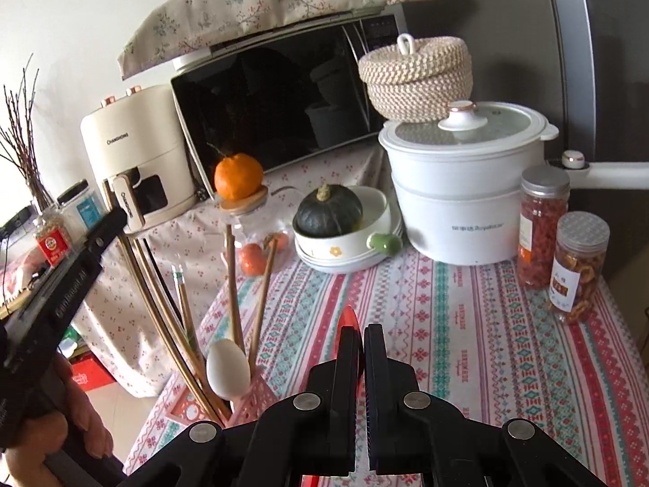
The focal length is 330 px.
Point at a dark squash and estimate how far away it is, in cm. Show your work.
Position in the image: (332, 211)
Opposite edges: (297, 210), (362, 210)
Size in the image = 362 - 297 = 65 px
Real size ~ 9.9 cm
Distance = focal length * real size / size in the image = 330 * 9.9 / 65 = 50.3 cm
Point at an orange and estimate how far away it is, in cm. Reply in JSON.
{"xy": [237, 174], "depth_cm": 48.1}
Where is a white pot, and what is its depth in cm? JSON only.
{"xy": [479, 162], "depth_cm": 34.0}
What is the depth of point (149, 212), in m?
0.600
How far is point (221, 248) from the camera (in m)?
0.688
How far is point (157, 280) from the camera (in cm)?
25.2
